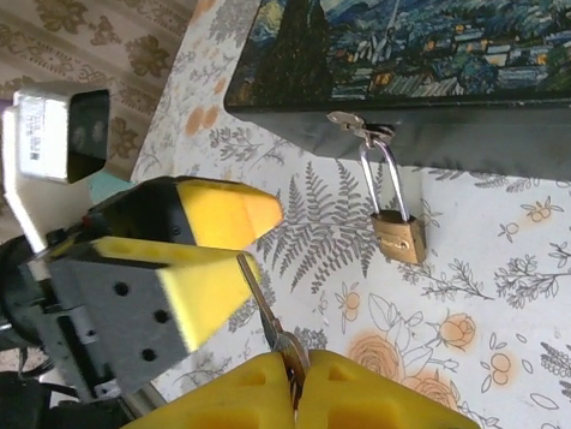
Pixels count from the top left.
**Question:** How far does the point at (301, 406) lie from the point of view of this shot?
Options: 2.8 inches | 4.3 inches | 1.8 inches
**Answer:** 2.8 inches

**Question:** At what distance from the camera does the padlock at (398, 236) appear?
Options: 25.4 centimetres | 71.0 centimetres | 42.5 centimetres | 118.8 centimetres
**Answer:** 25.4 centimetres

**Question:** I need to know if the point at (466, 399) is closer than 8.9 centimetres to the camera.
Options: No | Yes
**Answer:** No

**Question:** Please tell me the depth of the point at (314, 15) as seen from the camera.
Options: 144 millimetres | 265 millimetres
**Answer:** 265 millimetres

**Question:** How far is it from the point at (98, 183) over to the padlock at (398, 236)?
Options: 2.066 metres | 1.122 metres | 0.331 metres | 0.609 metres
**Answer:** 0.331 metres

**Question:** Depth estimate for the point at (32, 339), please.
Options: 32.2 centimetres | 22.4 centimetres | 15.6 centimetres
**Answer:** 22.4 centimetres

